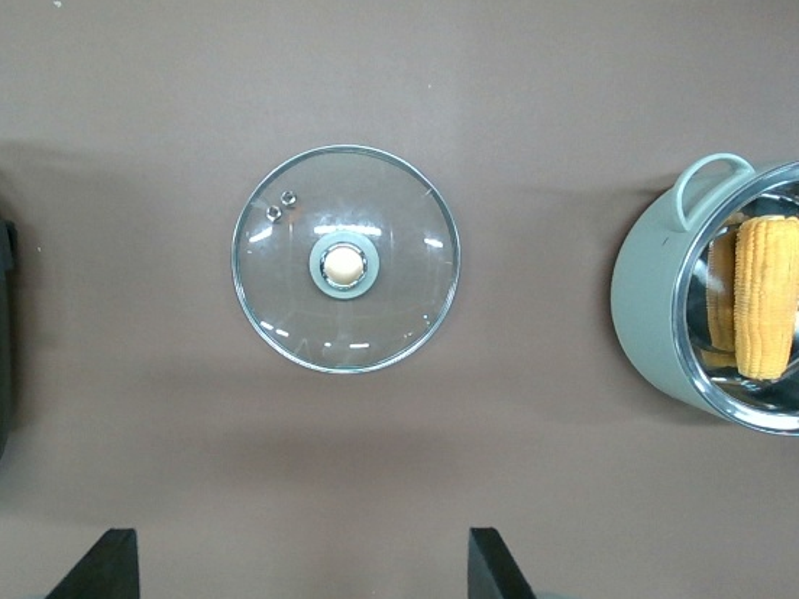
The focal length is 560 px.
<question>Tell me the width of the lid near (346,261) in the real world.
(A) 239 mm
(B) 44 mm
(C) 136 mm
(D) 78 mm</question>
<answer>A</answer>
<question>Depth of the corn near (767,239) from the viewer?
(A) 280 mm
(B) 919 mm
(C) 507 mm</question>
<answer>C</answer>
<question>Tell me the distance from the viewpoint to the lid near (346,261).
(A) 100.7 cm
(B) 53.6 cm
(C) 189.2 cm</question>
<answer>B</answer>
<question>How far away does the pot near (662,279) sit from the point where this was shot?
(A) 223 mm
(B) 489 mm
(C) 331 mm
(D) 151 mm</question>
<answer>B</answer>
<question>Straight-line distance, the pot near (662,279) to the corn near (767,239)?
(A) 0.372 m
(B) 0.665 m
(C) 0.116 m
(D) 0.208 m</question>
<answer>C</answer>
